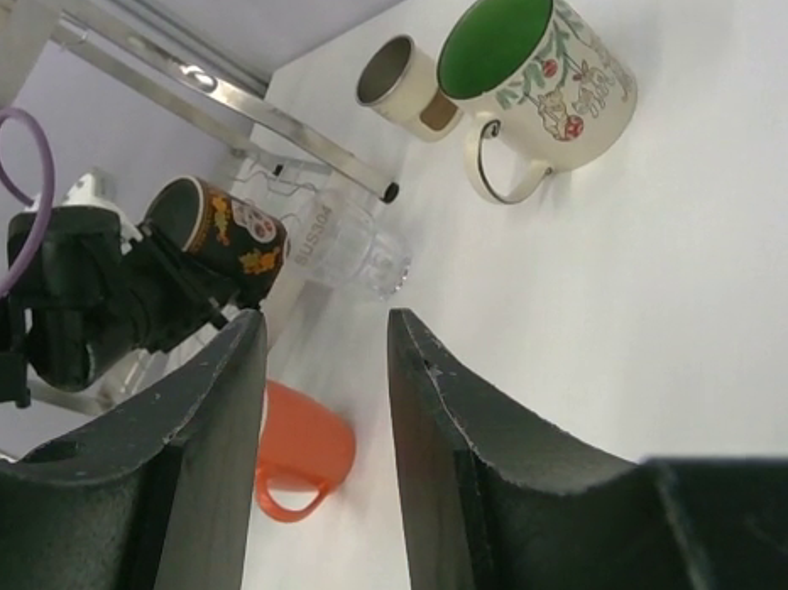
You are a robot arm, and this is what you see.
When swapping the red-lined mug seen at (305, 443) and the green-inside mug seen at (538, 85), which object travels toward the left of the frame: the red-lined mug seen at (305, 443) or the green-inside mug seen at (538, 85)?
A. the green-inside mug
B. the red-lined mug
A. the green-inside mug
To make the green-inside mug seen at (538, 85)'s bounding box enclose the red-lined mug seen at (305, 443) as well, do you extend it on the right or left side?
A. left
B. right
A. left
